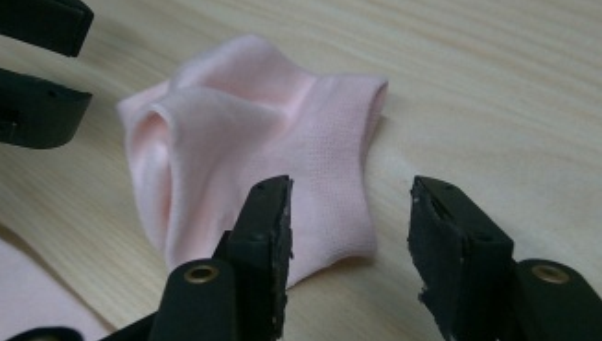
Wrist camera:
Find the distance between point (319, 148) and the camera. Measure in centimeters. Roughly 14.4 cm.
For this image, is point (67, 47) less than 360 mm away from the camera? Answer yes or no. yes
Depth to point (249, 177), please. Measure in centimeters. The depth is 13.9 cm.
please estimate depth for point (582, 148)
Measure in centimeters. About 13.6 cm from the camera.
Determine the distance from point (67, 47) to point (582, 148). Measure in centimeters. roughly 20.0 cm
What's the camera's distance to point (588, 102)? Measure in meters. Depth: 0.143 m.
